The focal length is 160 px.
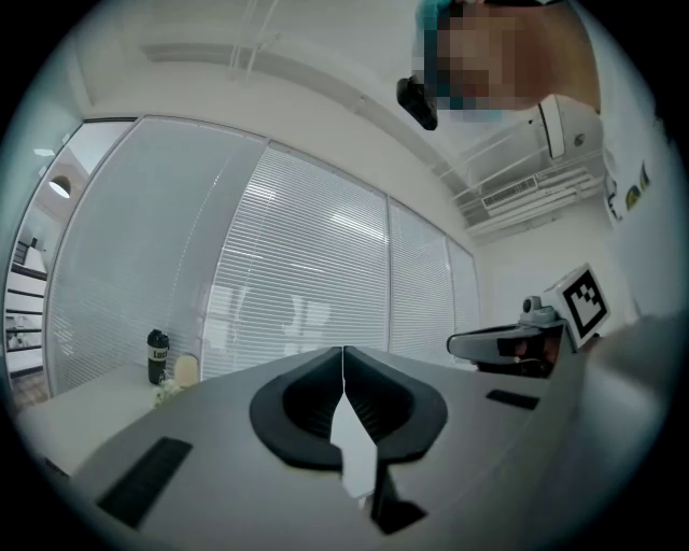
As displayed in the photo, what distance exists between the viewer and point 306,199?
104.9 cm

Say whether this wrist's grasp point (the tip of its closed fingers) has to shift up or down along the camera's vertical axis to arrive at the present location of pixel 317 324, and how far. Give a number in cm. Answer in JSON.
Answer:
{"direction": "down", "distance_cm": 24.7}

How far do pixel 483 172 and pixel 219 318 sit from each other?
12.763ft

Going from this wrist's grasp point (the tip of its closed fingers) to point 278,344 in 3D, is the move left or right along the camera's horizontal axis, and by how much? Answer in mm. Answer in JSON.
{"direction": "left", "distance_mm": 367}

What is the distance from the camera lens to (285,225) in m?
0.937

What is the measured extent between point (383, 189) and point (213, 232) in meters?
1.489

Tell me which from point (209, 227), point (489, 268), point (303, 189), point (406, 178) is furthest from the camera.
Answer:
point (489, 268)

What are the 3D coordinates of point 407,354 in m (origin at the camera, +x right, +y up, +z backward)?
(0.515, -0.692, -1.243)

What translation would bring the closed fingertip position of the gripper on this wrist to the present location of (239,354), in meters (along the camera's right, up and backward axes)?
(-0.535, -0.350, -0.556)

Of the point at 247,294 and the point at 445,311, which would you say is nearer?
the point at 247,294

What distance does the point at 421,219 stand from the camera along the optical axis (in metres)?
1.812

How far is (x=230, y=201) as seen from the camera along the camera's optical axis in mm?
783

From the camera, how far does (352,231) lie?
1.197 metres

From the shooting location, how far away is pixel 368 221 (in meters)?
1.318

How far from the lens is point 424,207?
1917 millimetres

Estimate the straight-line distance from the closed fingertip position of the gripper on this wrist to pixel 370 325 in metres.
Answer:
1.064

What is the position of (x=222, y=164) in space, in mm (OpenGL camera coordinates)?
(-799, 703, -775)

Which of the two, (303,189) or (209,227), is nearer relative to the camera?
(209,227)

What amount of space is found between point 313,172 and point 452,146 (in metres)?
2.334

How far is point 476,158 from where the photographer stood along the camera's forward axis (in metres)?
1.895

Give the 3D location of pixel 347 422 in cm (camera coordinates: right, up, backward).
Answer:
(0.4, -93.0, -79.8)

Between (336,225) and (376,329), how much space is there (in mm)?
806

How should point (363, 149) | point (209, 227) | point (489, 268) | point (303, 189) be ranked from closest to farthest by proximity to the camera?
1. point (209, 227)
2. point (303, 189)
3. point (363, 149)
4. point (489, 268)

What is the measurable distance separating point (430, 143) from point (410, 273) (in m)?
2.124

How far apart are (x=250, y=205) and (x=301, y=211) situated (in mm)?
326

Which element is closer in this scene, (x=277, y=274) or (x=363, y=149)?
(x=277, y=274)

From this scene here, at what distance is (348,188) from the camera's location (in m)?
1.278
